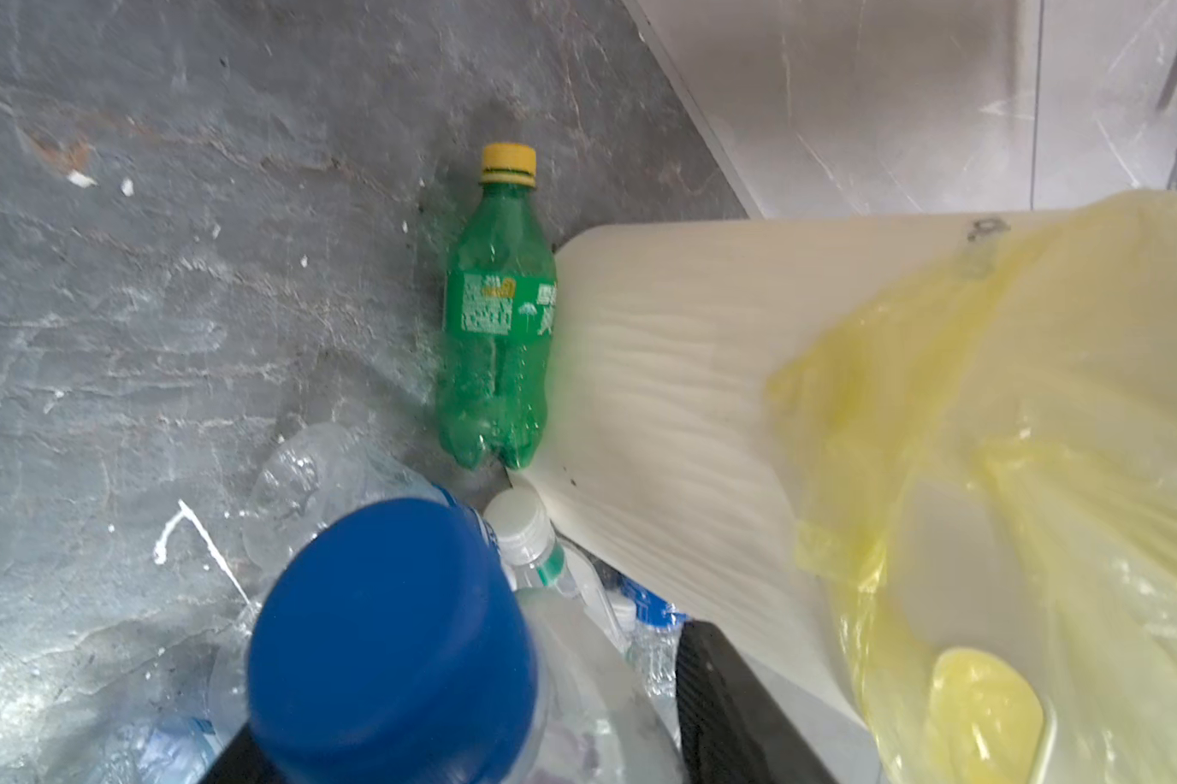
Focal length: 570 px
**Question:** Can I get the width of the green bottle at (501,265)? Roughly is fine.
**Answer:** roughly 57 millimeters

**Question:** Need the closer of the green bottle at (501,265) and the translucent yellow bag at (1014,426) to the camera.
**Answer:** the translucent yellow bag

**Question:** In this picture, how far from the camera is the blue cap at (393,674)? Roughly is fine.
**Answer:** roughly 56 millimeters

